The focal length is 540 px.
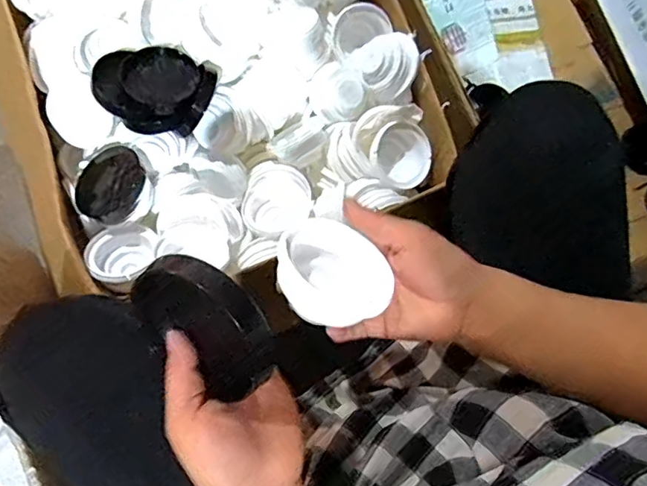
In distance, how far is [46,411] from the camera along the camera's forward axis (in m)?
0.453

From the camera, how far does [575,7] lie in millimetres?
1205

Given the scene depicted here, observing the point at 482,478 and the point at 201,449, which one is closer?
the point at 201,449

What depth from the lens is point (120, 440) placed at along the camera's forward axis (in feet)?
1.530

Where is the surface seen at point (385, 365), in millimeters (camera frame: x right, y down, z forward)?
(65, 129, 564)

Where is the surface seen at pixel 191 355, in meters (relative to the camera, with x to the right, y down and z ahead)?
(-0.078, 0.067, 0.317)

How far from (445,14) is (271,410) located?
0.946m

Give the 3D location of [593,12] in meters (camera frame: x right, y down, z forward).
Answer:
(0.571, -0.486, 1.146)

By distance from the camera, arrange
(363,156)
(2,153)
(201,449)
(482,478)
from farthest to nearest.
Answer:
(2,153) > (363,156) > (482,478) > (201,449)

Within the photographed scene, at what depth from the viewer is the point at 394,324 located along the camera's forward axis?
0.386 metres

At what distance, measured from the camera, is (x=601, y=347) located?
0.385 metres

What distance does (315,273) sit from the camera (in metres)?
0.387

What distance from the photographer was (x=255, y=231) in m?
0.661

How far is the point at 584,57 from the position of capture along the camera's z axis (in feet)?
3.947

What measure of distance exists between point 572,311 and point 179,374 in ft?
0.905

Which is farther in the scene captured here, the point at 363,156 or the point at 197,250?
the point at 363,156

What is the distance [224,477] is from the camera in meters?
0.295

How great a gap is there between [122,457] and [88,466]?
0.091ft

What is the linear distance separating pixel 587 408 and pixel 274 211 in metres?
0.412

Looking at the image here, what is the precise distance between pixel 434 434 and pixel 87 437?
29.4 cm

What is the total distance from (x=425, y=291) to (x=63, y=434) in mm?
331

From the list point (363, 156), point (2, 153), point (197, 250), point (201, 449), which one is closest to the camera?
point (201, 449)

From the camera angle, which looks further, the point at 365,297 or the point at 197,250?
the point at 197,250
